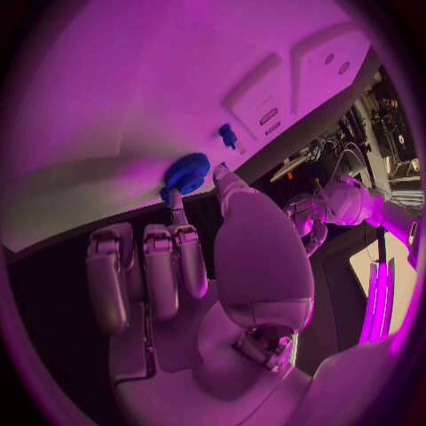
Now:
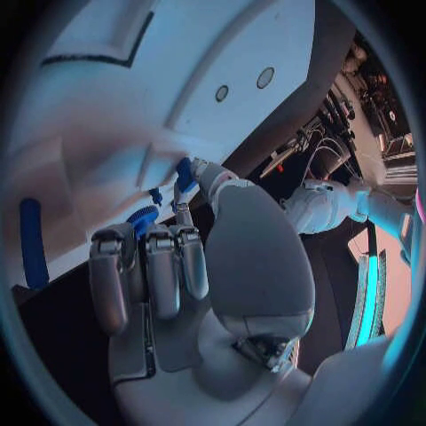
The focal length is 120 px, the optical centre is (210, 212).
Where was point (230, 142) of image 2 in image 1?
[295, 114]
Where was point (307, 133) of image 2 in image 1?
[322, 143]
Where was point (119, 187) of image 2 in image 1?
[213, 83]
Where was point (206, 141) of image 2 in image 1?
[292, 97]
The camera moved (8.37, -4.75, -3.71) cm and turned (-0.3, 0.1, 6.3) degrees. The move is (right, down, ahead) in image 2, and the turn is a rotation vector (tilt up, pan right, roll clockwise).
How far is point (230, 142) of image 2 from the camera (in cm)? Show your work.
In image 1: (295, 114)
Lens distortion: too large to triangulate
Estimated depth ~ 16.5 cm
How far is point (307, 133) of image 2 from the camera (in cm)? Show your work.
In image 1: (322, 143)
Lens distortion: too large to triangulate
Estimated depth ~ 82.0 cm
